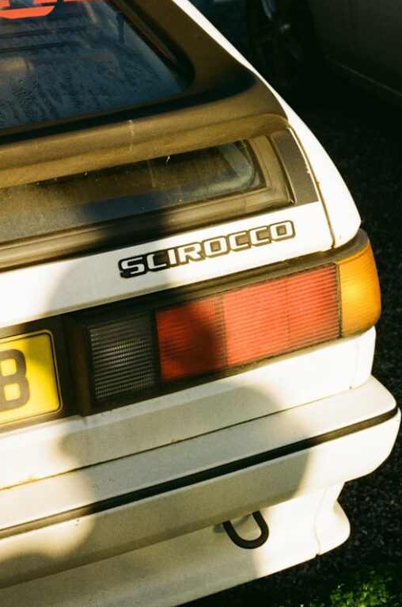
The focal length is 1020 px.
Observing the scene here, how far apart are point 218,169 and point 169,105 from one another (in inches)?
5.8

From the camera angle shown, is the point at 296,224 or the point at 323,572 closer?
the point at 296,224

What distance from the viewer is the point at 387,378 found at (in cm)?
321

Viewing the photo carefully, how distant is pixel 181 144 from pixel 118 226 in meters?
0.18

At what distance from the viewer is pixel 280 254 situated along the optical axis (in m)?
1.85

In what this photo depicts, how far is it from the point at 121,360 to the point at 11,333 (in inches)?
8.1

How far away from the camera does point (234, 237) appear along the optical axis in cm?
181

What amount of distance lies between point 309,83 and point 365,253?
3.11 m

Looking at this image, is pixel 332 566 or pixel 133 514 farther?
pixel 332 566

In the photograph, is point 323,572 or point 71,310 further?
point 323,572

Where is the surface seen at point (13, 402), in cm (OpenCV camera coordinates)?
(-32, 17, 176)

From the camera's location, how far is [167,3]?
221 centimetres

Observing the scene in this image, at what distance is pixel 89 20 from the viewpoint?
7.27 ft

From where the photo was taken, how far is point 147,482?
187 cm

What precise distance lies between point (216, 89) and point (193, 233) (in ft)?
0.92

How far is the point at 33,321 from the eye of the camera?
1.71 metres

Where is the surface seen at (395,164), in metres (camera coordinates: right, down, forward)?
(0.86, -0.61, 4.48)

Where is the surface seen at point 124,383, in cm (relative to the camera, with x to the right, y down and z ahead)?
(-13, 14, 182)

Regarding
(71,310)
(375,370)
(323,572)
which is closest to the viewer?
(71,310)

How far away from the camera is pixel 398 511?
2.73m

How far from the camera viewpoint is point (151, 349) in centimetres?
182

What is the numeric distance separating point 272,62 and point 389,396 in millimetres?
3405

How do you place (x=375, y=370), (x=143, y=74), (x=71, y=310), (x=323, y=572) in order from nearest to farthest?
(x=71, y=310), (x=143, y=74), (x=323, y=572), (x=375, y=370)
